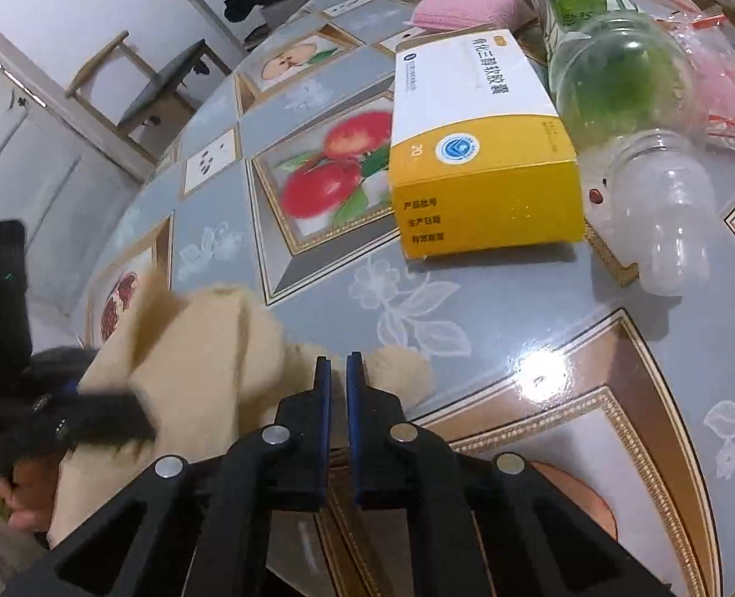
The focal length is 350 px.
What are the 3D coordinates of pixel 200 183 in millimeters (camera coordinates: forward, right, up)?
(246, -134, 93)

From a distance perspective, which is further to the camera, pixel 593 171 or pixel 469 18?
pixel 469 18

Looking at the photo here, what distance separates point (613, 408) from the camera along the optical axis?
0.294 feet

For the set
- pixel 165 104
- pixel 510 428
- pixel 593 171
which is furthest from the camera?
pixel 165 104

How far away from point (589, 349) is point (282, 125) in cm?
24.4

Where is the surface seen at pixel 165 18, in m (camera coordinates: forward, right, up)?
(0.954, -0.863, 1.244)

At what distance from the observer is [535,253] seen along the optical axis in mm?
123

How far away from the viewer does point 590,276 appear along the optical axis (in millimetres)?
110

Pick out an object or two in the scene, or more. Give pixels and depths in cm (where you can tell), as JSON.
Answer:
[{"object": "counter", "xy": [536, 339], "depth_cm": 11.1}, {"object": "yellow box", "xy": [480, 148], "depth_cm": 11.1}, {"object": "brown paper bag", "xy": [204, 362]}]

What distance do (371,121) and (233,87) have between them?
0.776ft

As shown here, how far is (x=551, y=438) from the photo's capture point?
0.313ft

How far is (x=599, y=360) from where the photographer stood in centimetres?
9.8

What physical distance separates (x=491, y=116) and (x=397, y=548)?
0.530 ft

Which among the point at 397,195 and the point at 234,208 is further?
the point at 234,208

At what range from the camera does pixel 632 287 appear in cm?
10.1

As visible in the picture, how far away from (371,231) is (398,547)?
132 millimetres

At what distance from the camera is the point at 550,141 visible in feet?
0.329

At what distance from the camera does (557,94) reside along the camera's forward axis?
0.105m
